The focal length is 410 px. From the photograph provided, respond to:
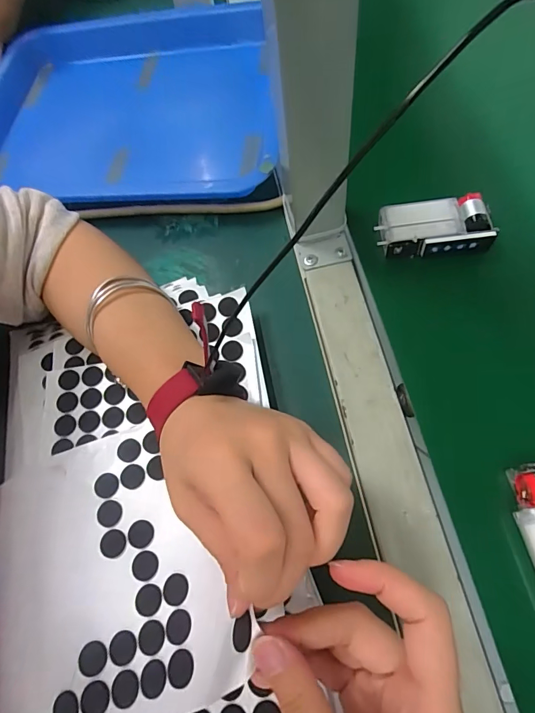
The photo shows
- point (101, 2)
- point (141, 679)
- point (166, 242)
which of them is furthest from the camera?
point (101, 2)

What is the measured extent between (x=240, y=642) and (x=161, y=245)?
0.981 feet

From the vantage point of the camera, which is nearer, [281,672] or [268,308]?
[281,672]

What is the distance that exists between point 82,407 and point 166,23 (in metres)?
0.432

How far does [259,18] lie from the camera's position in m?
0.421

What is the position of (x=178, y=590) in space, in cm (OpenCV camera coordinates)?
(-4.6, 12.2, 21.4)

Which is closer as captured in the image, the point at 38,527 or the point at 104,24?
the point at 38,527

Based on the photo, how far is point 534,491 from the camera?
0.747ft

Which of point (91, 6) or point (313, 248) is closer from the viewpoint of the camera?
point (313, 248)

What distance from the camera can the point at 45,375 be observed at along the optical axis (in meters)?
0.299

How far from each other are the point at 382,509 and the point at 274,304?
0.163 m

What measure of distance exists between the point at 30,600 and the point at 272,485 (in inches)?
6.85

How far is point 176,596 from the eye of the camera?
0.213 meters

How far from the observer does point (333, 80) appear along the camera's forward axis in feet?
1.132

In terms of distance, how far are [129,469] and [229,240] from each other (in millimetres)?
203

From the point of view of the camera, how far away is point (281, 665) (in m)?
0.158

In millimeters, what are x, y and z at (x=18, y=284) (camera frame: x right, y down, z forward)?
(-169, -49, 278)

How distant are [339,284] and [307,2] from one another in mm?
177

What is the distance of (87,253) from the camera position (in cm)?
27.9

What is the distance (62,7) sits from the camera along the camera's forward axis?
54.0 centimetres

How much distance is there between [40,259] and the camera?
0.273 m

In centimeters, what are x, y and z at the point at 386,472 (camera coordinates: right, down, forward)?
(7.4, 7.2, 25.6)

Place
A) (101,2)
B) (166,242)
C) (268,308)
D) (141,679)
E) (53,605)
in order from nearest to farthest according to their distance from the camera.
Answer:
(141,679), (53,605), (268,308), (166,242), (101,2)
